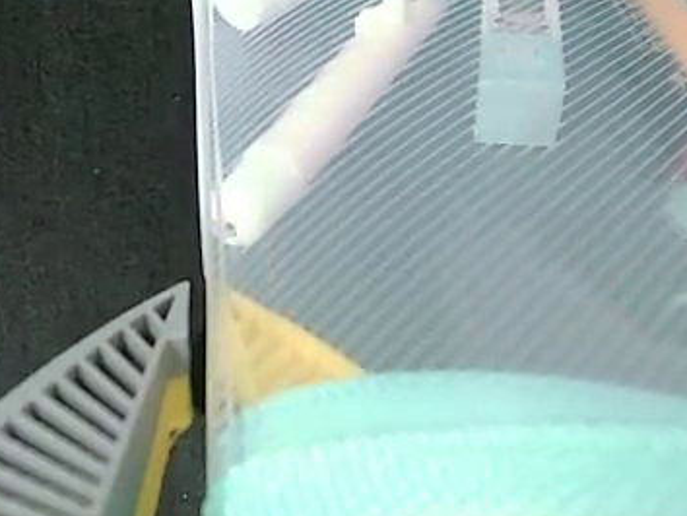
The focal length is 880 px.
Say the depth of the point at (381, 10). approx. 23.4 cm
How do the point at (129, 272) and the point at (629, 161) compare, which is closer to the camera? the point at (629, 161)
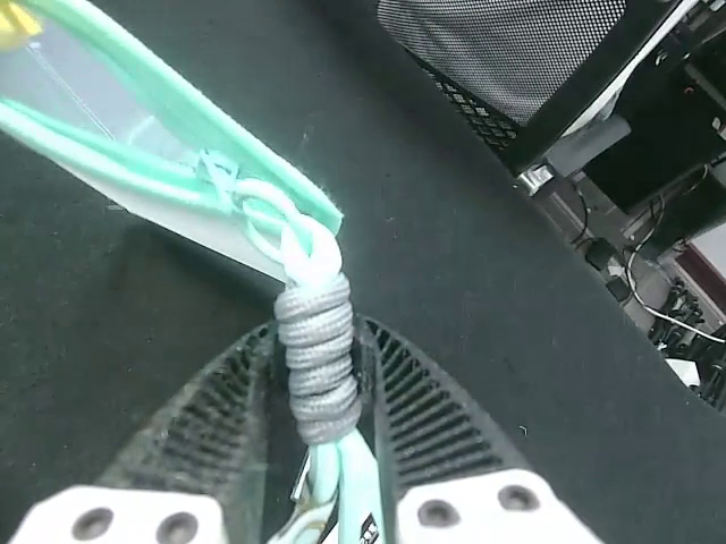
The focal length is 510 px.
Say the depth of the point at (349, 184). approx. 42.7 cm
How do the point at (70, 482) and the point at (233, 110) compare, which is closer to the camera? the point at (70, 482)
